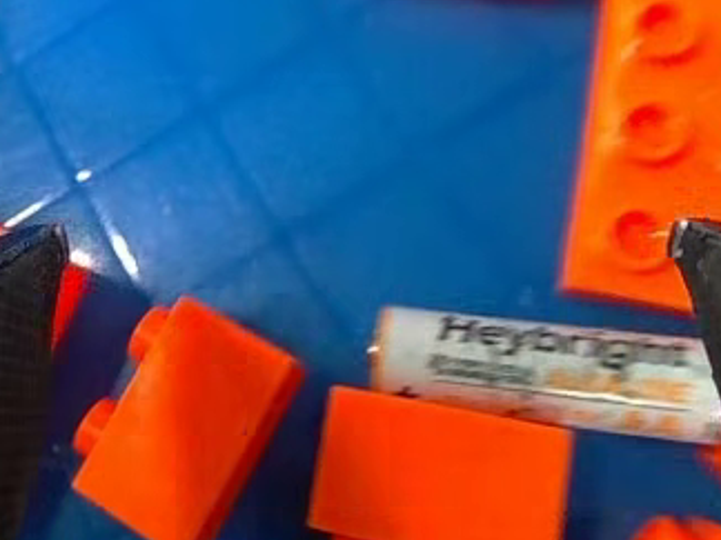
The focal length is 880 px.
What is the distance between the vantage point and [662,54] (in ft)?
0.428

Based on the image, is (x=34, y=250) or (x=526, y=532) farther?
(x=526, y=532)

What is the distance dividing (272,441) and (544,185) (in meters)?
0.056

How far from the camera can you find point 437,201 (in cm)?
13.7

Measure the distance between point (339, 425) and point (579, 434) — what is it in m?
0.033

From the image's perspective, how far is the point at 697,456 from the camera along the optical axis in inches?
4.93

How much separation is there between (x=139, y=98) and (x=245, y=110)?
0.019 metres

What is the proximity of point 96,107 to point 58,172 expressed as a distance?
1.3 centimetres

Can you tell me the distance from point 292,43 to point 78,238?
48 millimetres

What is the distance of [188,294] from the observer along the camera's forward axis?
136mm

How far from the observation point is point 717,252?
0.101 meters

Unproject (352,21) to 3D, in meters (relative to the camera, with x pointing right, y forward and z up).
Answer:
(-0.001, 0.144, 0.041)

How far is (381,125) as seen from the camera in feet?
0.461

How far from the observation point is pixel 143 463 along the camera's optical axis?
0.117 m

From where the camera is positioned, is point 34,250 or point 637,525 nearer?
point 34,250

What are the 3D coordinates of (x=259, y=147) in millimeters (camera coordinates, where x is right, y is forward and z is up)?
(-16, 141, 20)

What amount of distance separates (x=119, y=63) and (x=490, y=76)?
0.062m

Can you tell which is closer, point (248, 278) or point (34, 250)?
point (34, 250)

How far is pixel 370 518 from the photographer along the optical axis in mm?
117

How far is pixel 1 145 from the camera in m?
0.142

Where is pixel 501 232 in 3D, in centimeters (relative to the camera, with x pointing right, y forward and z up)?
(2.1, 13.6, 0.6)
